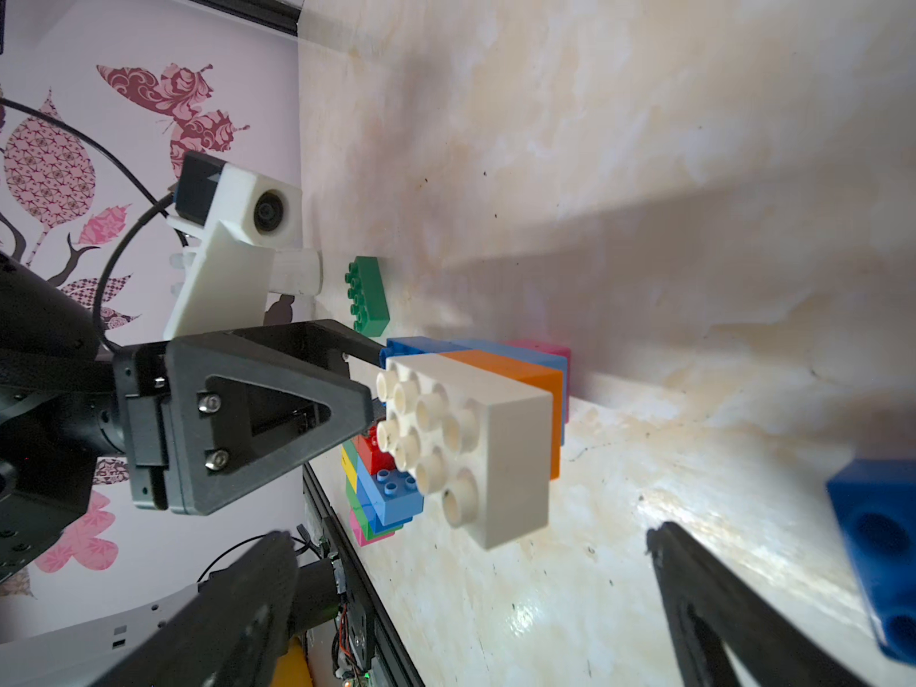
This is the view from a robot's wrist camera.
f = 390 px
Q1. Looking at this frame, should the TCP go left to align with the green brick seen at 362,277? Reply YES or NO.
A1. YES

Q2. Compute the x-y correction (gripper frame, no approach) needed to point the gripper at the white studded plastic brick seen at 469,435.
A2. Left 0.2 cm, up 2.3 cm

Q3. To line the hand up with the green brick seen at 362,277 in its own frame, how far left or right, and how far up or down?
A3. Left 10.7 cm, down 3.1 cm

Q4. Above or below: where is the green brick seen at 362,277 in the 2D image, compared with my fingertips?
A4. Above

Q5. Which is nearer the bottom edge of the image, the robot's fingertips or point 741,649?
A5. Point 741,649

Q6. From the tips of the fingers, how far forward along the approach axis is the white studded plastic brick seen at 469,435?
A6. Approximately 1.4 cm

